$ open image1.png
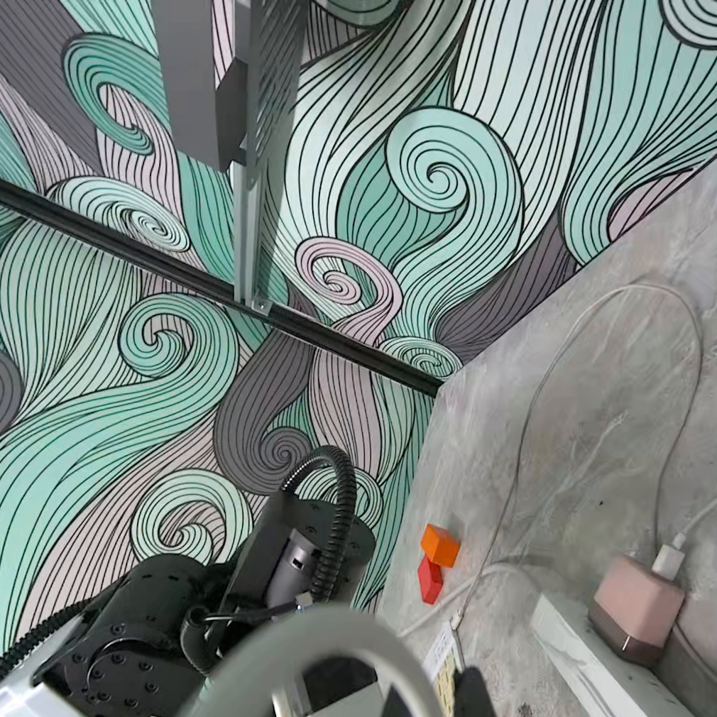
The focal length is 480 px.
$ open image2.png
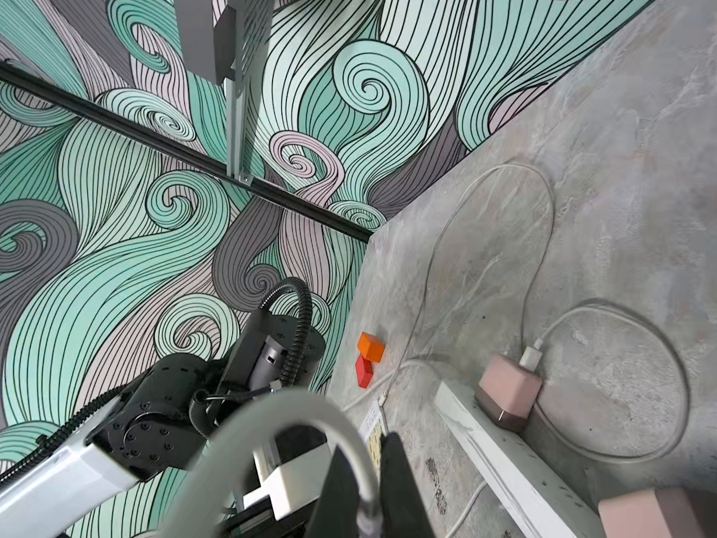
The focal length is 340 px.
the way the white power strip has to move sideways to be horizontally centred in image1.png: left.
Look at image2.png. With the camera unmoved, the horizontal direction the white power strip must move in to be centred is left.
